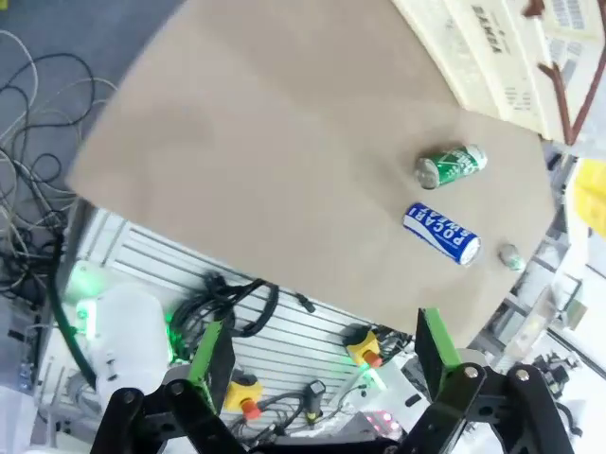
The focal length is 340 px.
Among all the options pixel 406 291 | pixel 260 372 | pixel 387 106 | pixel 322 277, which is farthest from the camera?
pixel 260 372

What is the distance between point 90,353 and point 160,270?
7.29 inches

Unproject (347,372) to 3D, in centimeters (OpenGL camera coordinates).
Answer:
(12.8, -42.2, -97.5)

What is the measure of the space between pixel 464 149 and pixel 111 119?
19.97 inches

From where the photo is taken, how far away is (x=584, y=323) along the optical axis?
102.86 inches

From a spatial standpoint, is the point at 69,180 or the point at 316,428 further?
the point at 316,428

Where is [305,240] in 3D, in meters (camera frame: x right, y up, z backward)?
(0.001, -0.011, -0.483)

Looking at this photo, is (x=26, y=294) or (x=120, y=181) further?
(x=26, y=294)

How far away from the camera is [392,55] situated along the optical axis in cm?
40.6

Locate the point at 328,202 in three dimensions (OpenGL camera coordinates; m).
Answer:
(0.032, 0.041, -0.471)

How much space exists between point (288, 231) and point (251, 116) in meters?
0.164

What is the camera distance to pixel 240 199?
0.404m

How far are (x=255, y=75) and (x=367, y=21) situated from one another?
0.164m

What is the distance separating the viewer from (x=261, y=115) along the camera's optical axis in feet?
1.209

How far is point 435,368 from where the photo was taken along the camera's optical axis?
0.111 m

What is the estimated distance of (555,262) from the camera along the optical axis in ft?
9.018

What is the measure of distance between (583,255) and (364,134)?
10.257 ft

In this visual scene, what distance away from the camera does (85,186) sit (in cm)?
30.6

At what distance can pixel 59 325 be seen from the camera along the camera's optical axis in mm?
426

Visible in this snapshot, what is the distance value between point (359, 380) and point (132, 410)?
1.027 meters

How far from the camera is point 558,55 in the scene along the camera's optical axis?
39.7 centimetres

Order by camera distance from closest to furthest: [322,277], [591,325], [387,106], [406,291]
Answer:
[387,106], [322,277], [406,291], [591,325]

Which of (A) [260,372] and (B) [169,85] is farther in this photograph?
(A) [260,372]
